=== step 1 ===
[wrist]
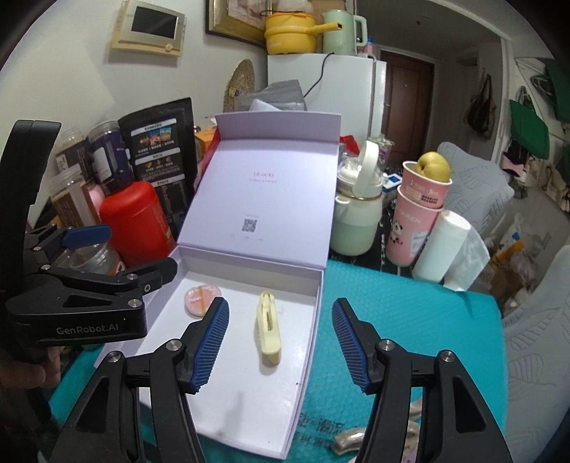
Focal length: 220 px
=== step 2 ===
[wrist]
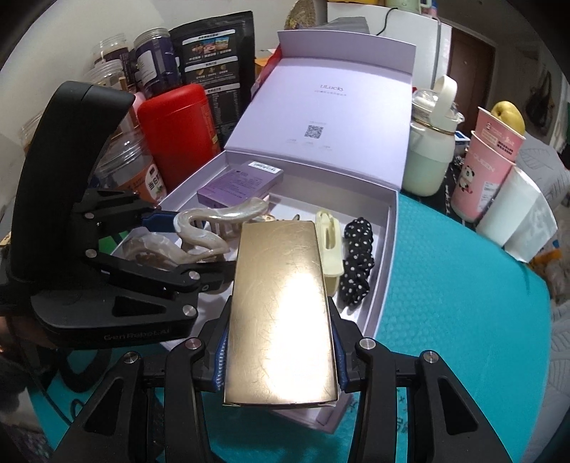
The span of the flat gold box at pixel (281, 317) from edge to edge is 4 cm.
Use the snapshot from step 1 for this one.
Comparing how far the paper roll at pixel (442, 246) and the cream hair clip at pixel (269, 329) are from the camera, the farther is the paper roll.
